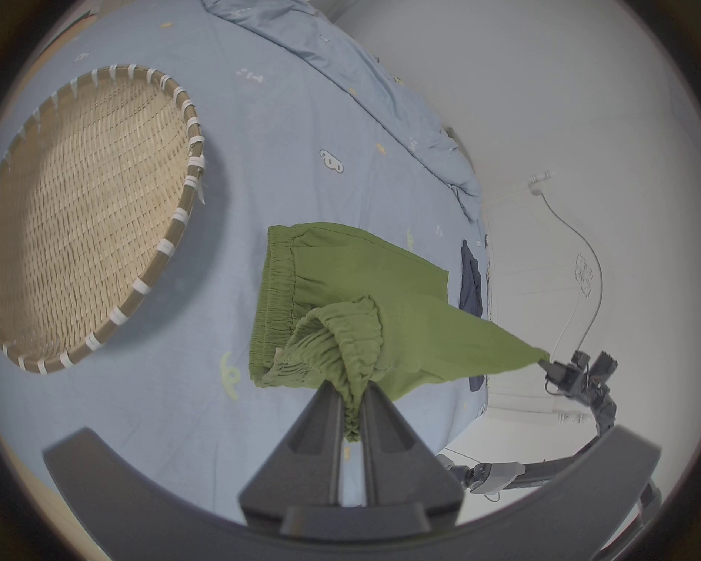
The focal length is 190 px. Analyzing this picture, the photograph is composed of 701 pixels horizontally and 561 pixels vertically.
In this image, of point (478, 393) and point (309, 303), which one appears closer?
point (309, 303)

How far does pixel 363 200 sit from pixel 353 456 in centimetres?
45.4

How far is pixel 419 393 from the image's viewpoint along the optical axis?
0.388 m

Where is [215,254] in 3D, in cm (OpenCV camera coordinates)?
(-14.4, -2.8, 17.8)

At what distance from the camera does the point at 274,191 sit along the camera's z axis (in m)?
0.230

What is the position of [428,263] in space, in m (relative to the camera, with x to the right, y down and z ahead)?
(0.199, -0.043, 0.469)

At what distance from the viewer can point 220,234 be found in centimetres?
18.2

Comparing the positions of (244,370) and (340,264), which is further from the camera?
(340,264)

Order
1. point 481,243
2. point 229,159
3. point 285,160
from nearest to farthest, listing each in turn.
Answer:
point 229,159
point 285,160
point 481,243

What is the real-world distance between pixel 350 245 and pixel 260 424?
27.4 cm

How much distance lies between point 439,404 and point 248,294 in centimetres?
55.7

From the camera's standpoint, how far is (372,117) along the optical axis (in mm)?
429

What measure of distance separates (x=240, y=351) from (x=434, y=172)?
0.773 metres

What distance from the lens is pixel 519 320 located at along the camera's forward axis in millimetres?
801

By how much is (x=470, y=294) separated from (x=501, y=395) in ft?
2.111

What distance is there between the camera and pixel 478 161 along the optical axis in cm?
136.5

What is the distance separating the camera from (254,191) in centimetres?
21.1

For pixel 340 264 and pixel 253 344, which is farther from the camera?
pixel 340 264

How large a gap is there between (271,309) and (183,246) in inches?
4.57

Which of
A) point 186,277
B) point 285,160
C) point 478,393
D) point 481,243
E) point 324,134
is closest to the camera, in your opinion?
point 186,277

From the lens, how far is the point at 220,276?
0.588ft

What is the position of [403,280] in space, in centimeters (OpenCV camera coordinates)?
(10.5, 0.1, 37.2)

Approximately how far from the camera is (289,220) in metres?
0.241
